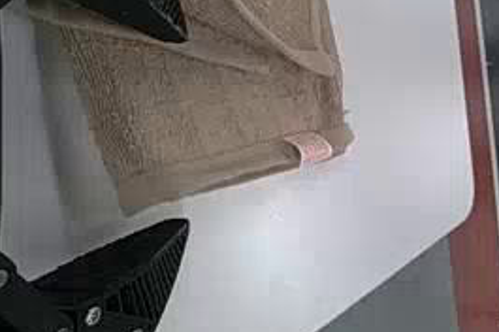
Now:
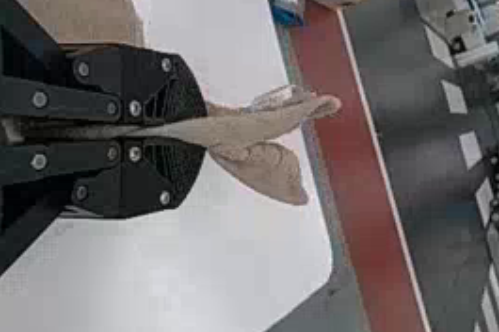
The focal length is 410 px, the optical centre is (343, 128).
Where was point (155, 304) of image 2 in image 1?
[321, 222]
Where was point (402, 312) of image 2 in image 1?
[481, 244]
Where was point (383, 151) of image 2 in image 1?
[490, 82]
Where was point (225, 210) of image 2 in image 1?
[383, 133]
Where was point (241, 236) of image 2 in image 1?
[396, 163]
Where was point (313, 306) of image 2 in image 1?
hidden
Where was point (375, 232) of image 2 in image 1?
hidden
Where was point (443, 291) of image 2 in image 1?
out of view
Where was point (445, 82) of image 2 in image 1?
out of view
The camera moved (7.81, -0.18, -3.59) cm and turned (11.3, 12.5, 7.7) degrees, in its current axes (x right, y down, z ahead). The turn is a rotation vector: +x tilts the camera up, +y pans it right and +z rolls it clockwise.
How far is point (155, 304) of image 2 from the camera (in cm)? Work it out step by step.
Same point in image 1: (321, 222)
Lens distortion: small
With the camera's turn undone = (321, 222) rotated by (-11.3, -12.5, -7.7) degrees = (244, 326)
Disparity in x = 244 - 155 = 89 px
Pixels from centre = 244 - 343 = -99 px
Depth = (focal length * move right - pixels from centre * move ahead) / disparity = (410 * 7.81 - (-99) * (-3.59)) / 89 = (3202.1 - 355.41) / 89 = 2846.69 / 89 = 32.0 cm
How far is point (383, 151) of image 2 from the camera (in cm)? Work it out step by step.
Same point in image 1: (490, 82)
Lens distortion: small
With the camera's turn undone = (490, 82) rotated by (-11.3, -12.5, -7.7) degrees = (393, 151)
Disparity in x = 393 - 383 = 10 px
Pixels from centre = 393 - 343 = 50 px
Depth = (focal length * move right - pixels from centre * move ahead) / disparity = (410 * 7.81 - 50 * (-3.59)) / 10 = (3202.1 - (-179.5)) / 10 = 3381.6 / 10 = 338.2 cm
